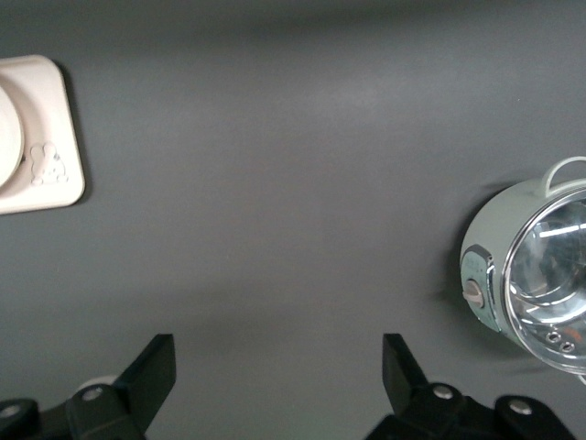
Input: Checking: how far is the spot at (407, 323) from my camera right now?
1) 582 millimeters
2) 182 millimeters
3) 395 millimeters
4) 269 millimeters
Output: 1
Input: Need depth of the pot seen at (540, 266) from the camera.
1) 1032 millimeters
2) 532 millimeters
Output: 2
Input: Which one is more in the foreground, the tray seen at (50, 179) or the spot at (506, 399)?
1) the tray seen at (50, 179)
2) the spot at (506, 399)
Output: 2
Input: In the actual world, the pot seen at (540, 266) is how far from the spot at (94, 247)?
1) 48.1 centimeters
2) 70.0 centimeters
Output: 2
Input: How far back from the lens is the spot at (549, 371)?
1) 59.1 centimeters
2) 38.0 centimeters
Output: 1
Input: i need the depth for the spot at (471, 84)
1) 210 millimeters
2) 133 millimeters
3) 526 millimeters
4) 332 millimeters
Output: 3
